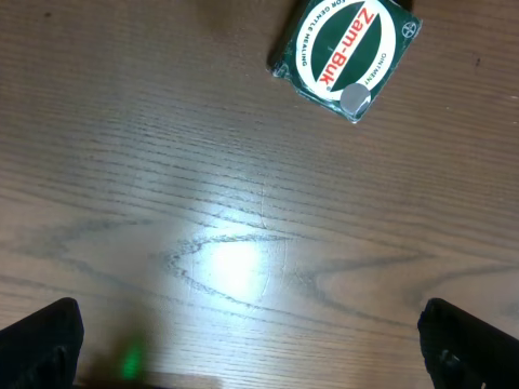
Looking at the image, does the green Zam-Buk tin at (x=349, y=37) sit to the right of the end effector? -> yes
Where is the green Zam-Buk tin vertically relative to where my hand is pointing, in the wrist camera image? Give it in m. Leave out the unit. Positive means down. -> -0.07
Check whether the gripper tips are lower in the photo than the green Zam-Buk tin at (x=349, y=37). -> yes
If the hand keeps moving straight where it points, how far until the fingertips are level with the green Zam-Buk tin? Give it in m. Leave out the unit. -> 0.13
